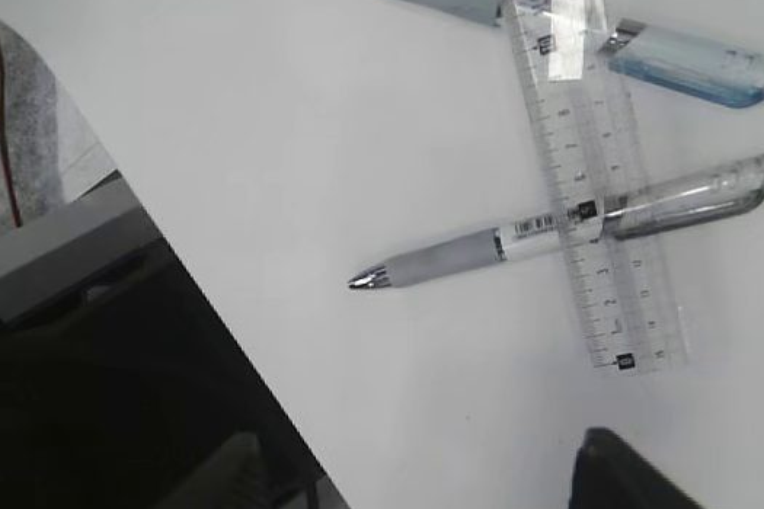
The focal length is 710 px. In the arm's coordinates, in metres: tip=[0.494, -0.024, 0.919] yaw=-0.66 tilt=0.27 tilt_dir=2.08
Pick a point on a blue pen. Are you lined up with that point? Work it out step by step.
Blue pen: pixel (710, 67)
Spot straight below the gripper: (498, 266)
Gap right in the picture ≈ 0.057 m
Gap up in the picture ≈ 0.062 m
Picture right, in the arm's axes = (cos(yaw), sin(yaw)) = (cos(-0.66), sin(-0.66)) = (0.790, -0.613)
Picture up, in the arm's axes = (-sin(yaw), cos(yaw)) = (0.613, 0.790)
Move = gap right * picture right + gap up * picture up = 0.057 * (0.790, -0.613) + 0.062 * (0.613, 0.790) = (0.083, 0.014) m
Target = tip + move = (0.494, -0.024) + (0.083, 0.014) = (0.577, -0.010) m
Distance to move = sqrt(0.083^2 + 0.014^2) = 0.084 m
Lined up (within 0.02 m)? 0.084 >= 0.02, so no
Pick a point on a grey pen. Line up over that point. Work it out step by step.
Grey pen: pixel (565, 226)
Spot straight below the gripper: (498, 266)
Gap right in the picture ≈ 0.020 m
Gap up in the picture ≈ 0.015 m
Picture right, in the arm's axes = (cos(yaw), sin(yaw)) = (cos(-0.66), sin(-0.66)) = (0.790, -0.613)
Picture up, in the arm's axes = (-sin(yaw), cos(yaw)) = (0.613, 0.790)
Move = gap right * picture right + gap up * picture up = 0.020 * (0.790, -0.613) + 0.015 * (0.613, 0.790) = (0.025, 0.000) m
Target = tip + move = (0.494, -0.024) + (0.025, 0.000) = (0.519, -0.024) m
Distance to move = sqrt(0.025^2 + 0.000^2) = 0.025 m
Lined up before the move (within 0.02 m)? 0.025 >= 0.02, so no
